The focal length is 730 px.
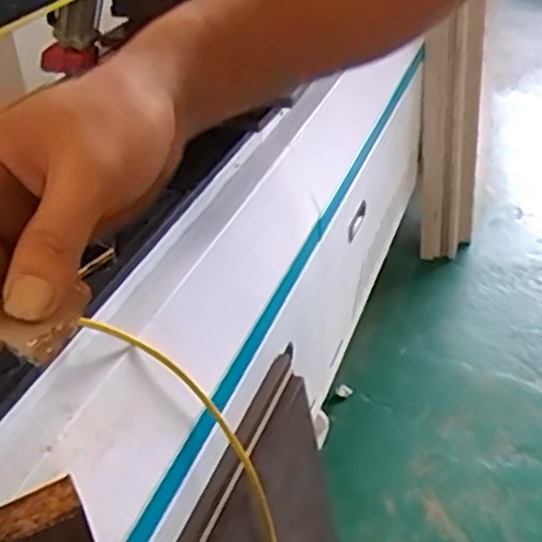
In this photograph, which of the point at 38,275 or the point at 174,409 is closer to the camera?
the point at 38,275

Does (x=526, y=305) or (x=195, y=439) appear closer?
(x=195, y=439)

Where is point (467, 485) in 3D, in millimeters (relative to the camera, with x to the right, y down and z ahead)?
(418, 455, 1608)

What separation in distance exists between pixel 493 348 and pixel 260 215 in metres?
1.106

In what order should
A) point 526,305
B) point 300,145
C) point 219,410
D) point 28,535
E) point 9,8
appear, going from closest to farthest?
1. point 28,535
2. point 9,8
3. point 219,410
4. point 300,145
5. point 526,305

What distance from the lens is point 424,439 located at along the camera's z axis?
1.730m

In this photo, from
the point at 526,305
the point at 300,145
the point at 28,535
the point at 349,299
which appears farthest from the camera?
the point at 526,305

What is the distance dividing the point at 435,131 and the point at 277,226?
1.136 m

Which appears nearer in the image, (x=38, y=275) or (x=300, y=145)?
(x=38, y=275)

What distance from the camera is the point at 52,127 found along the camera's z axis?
0.280 m

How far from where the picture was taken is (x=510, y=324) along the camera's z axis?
2011 millimetres

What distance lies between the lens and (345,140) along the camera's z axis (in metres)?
1.325

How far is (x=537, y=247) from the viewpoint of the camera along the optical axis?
7.461 feet

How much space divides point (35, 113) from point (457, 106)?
1980 mm

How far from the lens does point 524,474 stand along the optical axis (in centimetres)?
160.6

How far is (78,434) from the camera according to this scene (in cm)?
69.1

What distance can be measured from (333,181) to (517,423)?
806mm

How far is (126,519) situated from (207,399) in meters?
0.185

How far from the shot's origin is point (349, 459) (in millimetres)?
1690

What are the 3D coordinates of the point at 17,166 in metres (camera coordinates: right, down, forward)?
(-0.101, -0.042, 0.284)

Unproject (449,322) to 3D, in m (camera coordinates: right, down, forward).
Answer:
(0.491, 0.140, 2.050)

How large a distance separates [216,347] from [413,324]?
47.69 inches

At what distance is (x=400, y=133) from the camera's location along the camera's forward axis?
1800 millimetres
